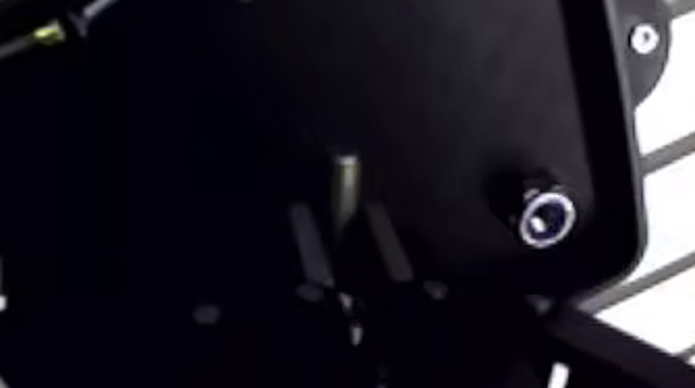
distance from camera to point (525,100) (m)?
0.220 meters
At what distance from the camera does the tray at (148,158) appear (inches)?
8.0 inches
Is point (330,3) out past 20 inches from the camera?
no
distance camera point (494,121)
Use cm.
22.1 centimeters
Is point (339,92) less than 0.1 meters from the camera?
no
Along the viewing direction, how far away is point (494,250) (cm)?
24.0 centimeters
